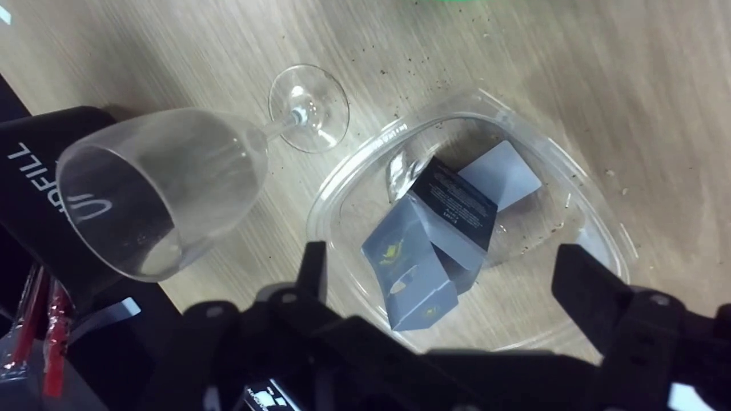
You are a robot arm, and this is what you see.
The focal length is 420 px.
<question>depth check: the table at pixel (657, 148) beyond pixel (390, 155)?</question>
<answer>No.</answer>
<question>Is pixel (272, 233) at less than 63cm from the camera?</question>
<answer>Yes.</answer>
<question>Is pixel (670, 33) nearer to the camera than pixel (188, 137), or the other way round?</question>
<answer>Pixel (188, 137).</answer>
